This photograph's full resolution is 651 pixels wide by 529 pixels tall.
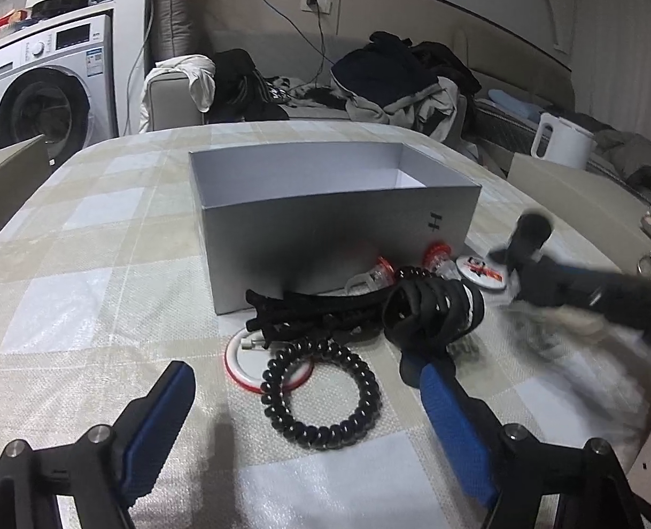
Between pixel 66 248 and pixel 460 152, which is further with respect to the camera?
pixel 460 152

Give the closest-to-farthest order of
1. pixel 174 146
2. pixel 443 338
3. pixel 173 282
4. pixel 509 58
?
pixel 443 338
pixel 173 282
pixel 174 146
pixel 509 58

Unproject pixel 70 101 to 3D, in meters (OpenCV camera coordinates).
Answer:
(-0.900, -0.606, 0.806)

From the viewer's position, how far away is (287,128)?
542mm

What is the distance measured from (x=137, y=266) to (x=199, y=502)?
16.0cm

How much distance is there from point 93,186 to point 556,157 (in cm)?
108.7

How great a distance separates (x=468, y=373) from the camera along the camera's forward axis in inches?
6.05

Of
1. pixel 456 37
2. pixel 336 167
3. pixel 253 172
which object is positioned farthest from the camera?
pixel 456 37

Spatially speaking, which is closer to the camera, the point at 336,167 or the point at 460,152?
the point at 336,167

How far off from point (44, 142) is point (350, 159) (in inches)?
22.02

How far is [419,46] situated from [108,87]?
1347 millimetres

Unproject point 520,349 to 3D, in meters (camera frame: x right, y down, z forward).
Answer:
(0.119, 0.049, 0.170)

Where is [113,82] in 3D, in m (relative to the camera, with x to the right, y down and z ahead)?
(-0.797, -0.716, 0.923)

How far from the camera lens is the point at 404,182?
27.7cm

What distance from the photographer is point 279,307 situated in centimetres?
15.2

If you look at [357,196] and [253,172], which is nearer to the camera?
[357,196]

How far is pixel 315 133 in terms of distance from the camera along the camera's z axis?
1.735 feet

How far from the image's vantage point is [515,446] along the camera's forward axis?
61 mm

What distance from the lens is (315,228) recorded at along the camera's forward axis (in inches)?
6.31

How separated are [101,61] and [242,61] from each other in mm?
574

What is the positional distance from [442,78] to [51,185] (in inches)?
56.39

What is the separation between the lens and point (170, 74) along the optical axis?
863 millimetres

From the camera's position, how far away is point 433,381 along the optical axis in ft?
0.330
